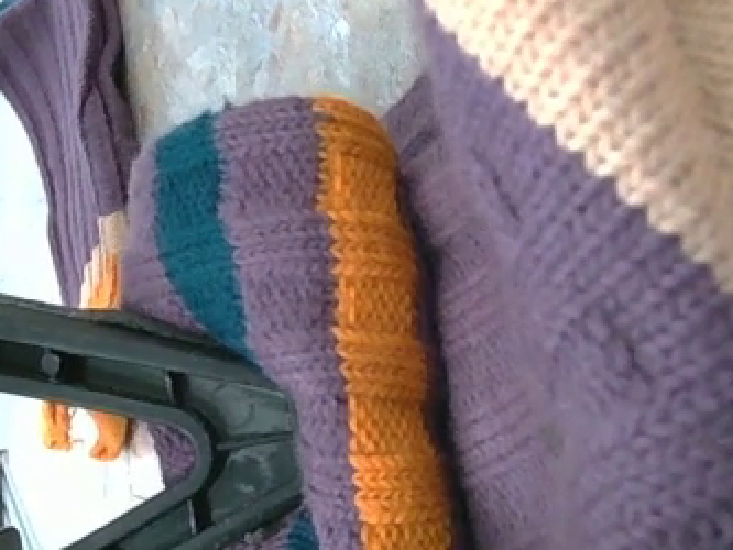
Operator: Can you measure the surface at (643,454) to the surface at (256,23)? A rough figure will do. Reply in plain English.
Robot: I'd say 120 mm.
Operator: What distance is there between the surface at (232,150) and the surface at (701,300)? A rough figure will do. Reply in plain English.
Robot: Looks like 50 mm.
Operator: What is the distance between the surface at (75,185) and the surface at (141,14), measured point to point? A rough figure will do. Reply in plain English.
Robot: Straight line: 65 mm.
